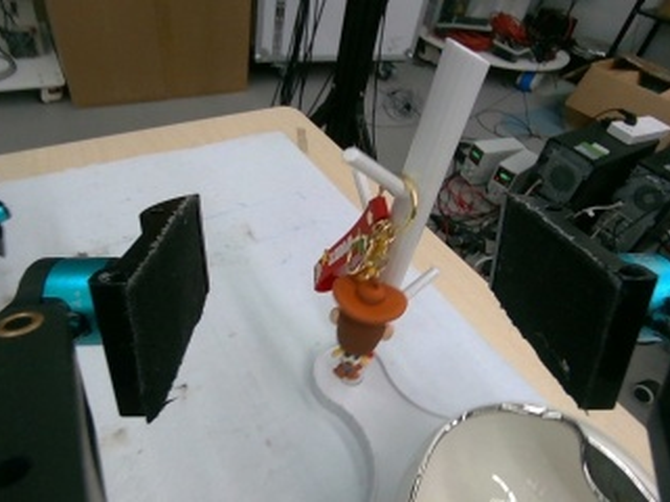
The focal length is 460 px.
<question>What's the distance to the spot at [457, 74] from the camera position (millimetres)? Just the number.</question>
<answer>182</answer>
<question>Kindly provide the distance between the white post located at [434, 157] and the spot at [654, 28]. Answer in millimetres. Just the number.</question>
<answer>3493</answer>
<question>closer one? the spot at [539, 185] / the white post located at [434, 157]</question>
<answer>white post located at [434, 157]</answer>
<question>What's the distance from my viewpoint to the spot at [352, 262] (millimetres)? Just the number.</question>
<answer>251</answer>
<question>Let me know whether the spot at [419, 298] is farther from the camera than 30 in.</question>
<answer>no</answer>
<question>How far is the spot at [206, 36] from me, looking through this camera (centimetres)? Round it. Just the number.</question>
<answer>180</answer>
